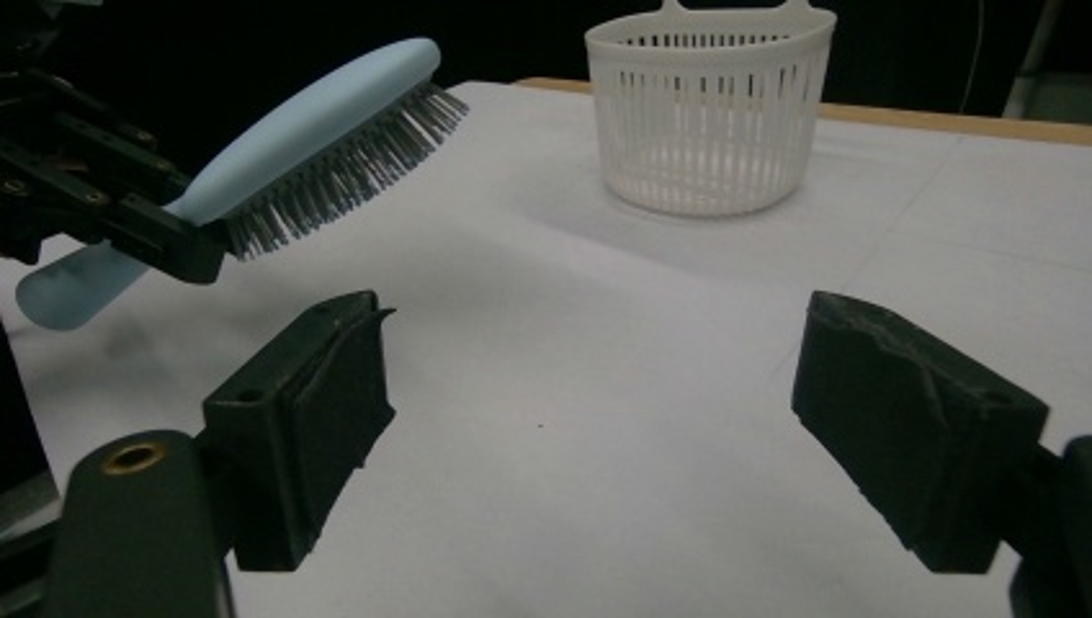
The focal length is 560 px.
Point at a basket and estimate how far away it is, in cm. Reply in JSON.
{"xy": [706, 75], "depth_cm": 27.0}
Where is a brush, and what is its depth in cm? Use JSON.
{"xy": [351, 135], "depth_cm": 21.4}
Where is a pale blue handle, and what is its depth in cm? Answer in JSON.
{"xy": [70, 289], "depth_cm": 24.0}
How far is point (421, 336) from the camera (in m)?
0.268
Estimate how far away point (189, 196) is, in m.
0.213
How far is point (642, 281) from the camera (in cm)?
28.1
